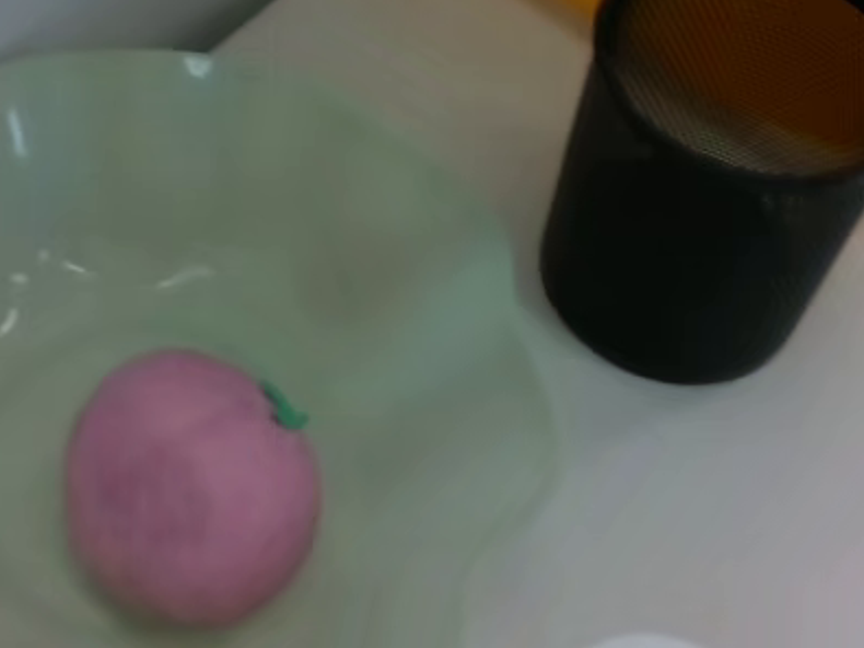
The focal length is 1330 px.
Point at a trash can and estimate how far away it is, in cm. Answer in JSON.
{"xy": [757, 88], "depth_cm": 39.5}
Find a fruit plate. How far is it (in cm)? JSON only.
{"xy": [62, 217], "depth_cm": 40.1}
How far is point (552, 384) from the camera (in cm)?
39.1
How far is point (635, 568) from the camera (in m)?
0.358
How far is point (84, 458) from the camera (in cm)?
32.3
